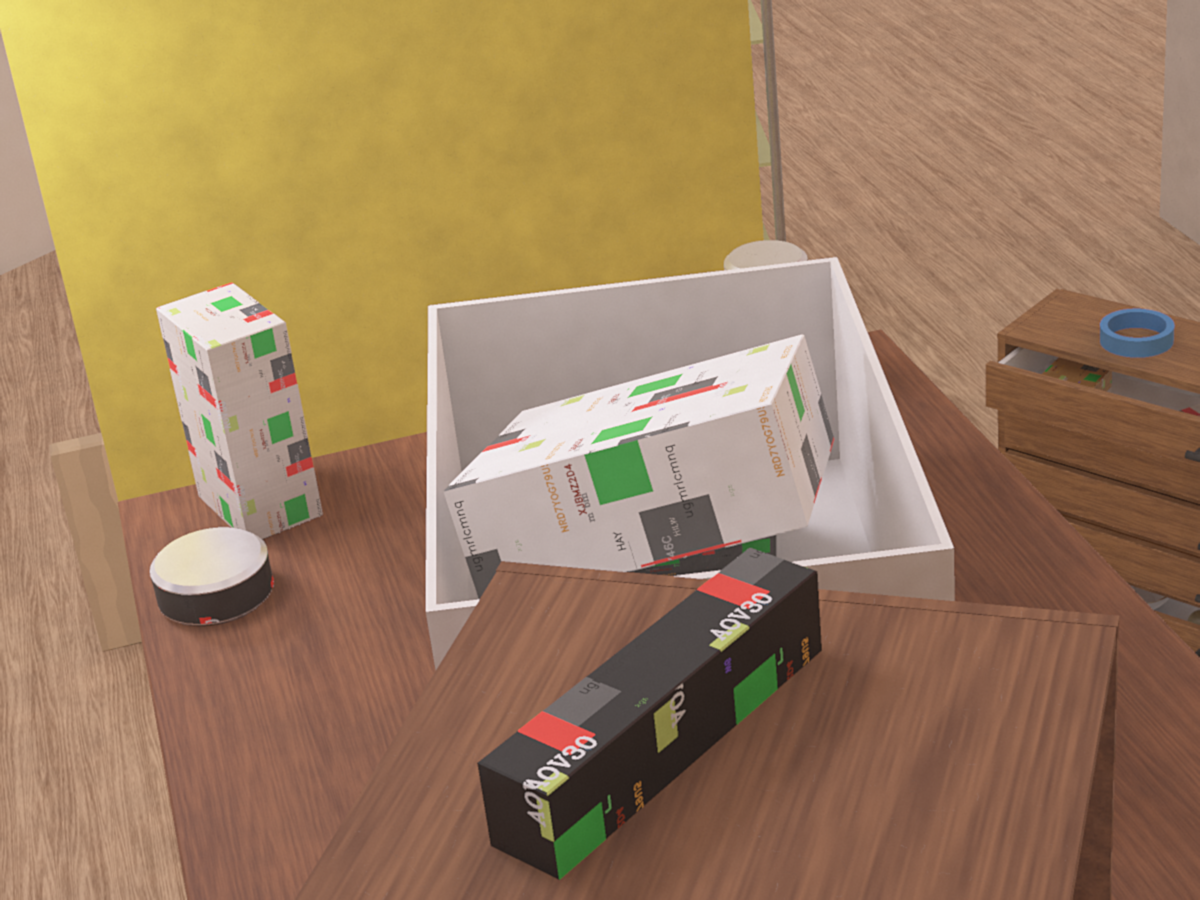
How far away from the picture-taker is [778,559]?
37.46 inches

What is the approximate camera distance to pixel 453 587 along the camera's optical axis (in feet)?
4.43

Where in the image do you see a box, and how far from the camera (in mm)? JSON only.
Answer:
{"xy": [649, 712], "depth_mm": 865}

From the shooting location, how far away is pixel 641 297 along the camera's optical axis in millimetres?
1532

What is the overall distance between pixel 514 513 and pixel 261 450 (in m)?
0.37

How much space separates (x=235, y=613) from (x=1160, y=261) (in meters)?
2.80

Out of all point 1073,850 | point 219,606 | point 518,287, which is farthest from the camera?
point 518,287

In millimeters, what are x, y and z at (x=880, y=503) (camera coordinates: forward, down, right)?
(1418, 36, 189)

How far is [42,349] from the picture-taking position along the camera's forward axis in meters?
4.08

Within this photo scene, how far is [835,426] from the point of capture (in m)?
1.60

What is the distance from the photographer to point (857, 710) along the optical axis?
3.028 feet

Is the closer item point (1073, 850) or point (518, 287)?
point (1073, 850)

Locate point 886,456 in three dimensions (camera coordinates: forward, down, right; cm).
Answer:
(136.4, 0.4, 18.6)

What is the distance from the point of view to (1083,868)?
1.03m

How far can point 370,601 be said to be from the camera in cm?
150.8

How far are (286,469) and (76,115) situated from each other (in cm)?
47.1

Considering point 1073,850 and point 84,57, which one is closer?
point 1073,850

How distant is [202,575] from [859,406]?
48.0 cm
